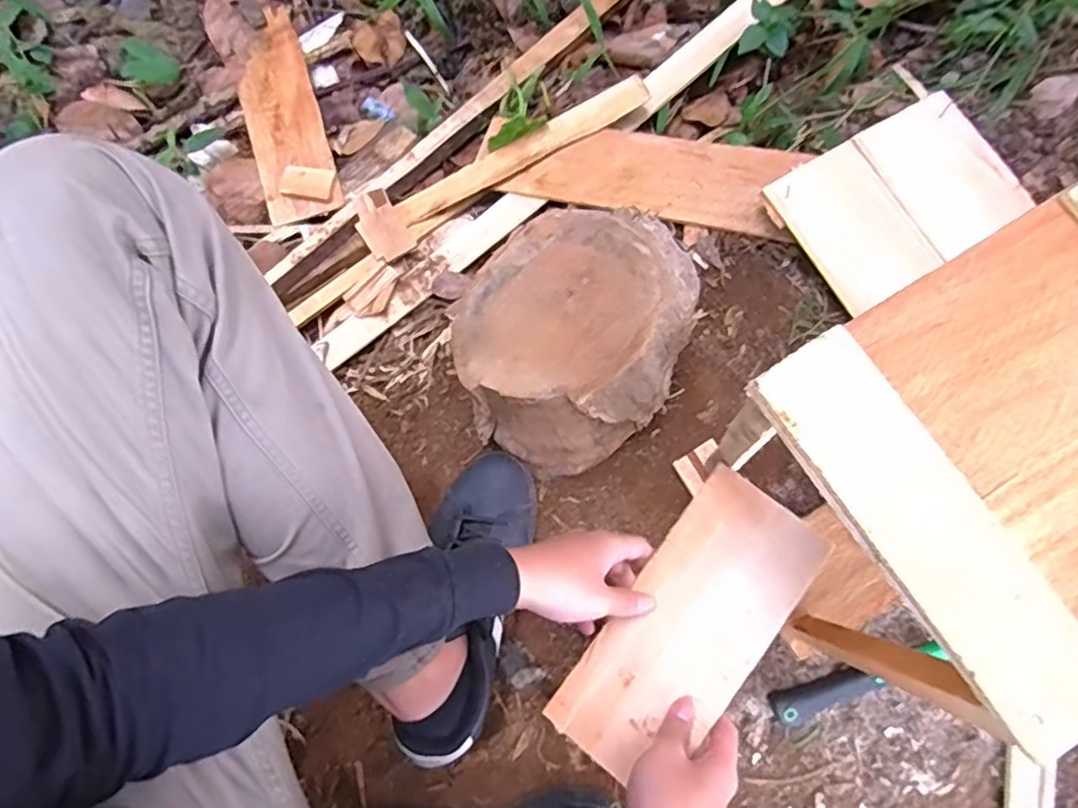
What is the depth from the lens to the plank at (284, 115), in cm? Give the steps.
Edge pixels: (266, 6), (322, 213)
Physical size across the line of sight ≈ 31.3 cm
Size in pixels = √((322 − 266)² + (213 − 6)²) = 214 px
Focal length ≈ 650 px
Depth = focal length × physical size / size in pixels = 650 × 31.3 / 214 = 95.1 cm
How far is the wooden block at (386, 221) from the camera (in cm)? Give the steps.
Edge pixels: (360, 193), (400, 257)
Physical size across the line of sight ≈ 10.1 cm
Size in pixels = √((400 − 360)² + (257 − 193)²) = 75 px
Depth = focal length × physical size / size in pixels = 650 × 10.1 / 75 = 87.5 cm
